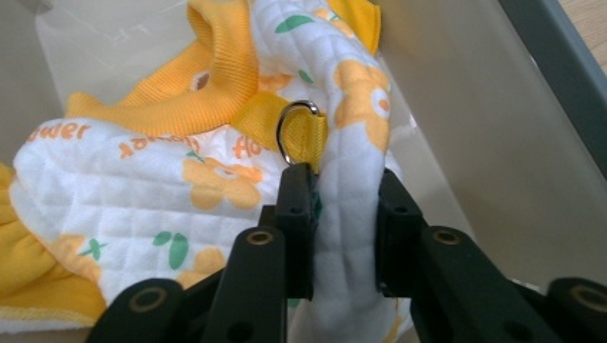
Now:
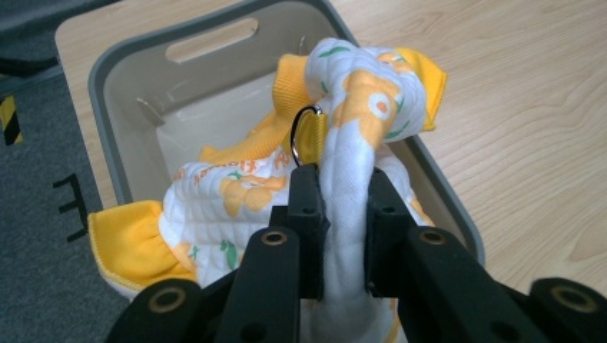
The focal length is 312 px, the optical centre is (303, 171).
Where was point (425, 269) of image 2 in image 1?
on the gripper
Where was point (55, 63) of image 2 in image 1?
out of view
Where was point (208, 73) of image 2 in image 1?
out of view
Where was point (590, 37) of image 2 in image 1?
out of view
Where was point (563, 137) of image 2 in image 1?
out of view
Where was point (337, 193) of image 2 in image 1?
moved
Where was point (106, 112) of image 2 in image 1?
out of view
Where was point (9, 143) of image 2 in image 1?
out of view
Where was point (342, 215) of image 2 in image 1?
moved
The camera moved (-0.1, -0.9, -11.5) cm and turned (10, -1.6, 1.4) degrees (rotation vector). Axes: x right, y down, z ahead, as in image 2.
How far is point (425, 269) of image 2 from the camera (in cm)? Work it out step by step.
Match in image 1: it moves with the camera, so can't triangulate
Estimated depth ≈ 6.2 cm
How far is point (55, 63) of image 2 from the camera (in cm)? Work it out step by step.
Match in image 1: out of view, so can't triangulate
Estimated depth ≈ 104.3 cm
